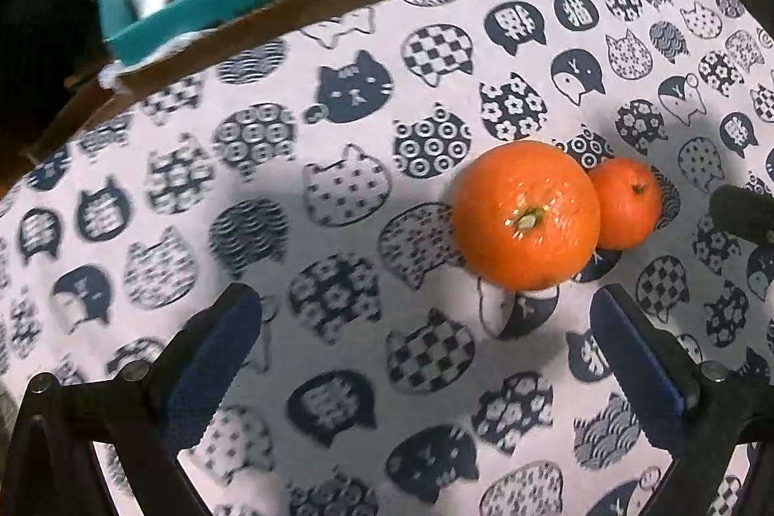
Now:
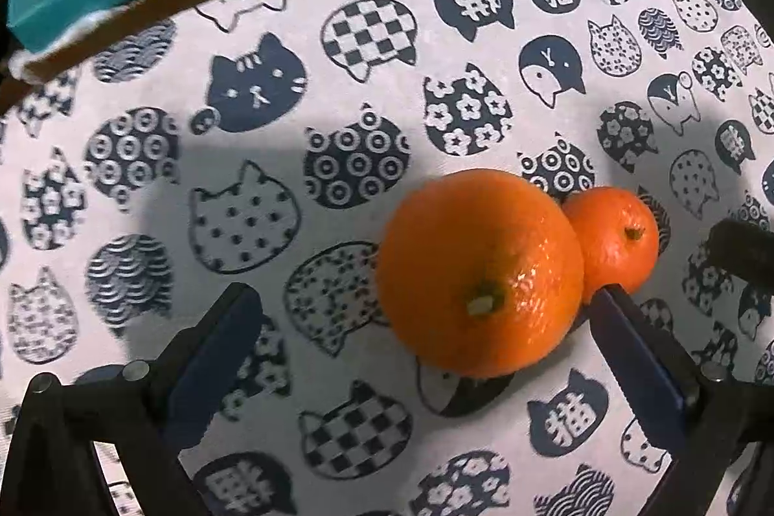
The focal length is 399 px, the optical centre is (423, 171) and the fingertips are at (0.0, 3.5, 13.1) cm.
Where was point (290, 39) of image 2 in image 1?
[378, 55]
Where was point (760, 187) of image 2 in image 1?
[763, 169]
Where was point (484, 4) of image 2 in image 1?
[522, 27]
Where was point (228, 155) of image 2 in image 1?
[334, 139]
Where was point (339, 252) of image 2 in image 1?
[420, 210]
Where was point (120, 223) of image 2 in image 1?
[244, 190]
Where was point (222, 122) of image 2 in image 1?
[329, 115]
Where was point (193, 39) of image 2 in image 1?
[303, 54]
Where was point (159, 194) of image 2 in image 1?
[278, 168]
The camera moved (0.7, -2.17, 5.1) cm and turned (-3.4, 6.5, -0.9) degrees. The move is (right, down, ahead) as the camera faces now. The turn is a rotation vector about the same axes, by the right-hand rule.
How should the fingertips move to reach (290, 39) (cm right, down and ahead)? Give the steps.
Match in image 1: (378, 55)
Lens distortion: too large to triangulate
Depth ~ 14.3 cm
Right of the camera ~ -5.2 cm
Down from the camera ~ -5.1 cm
From the fingertips = (right, down, depth) - fingertips = (-5.2, -5.1, 14.3) - (0.0, 3.5, 13.1) = (-5.2, -8.6, 1.2) cm
Is that point where the fingertips would close? no
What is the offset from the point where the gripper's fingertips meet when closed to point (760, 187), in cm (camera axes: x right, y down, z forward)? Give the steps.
Match in image 1: (763, 169)
Lens distortion: too large to triangulate
Depth ~ 18.7 cm
Right of the camera ~ 21.6 cm
Down from the camera ~ 1.0 cm
From the fingertips = (right, down, depth) - fingertips = (21.6, 1.0, 18.7) - (0.0, 3.5, 13.1) = (21.6, -2.5, 5.6) cm
Is that point where the fingertips would close? no
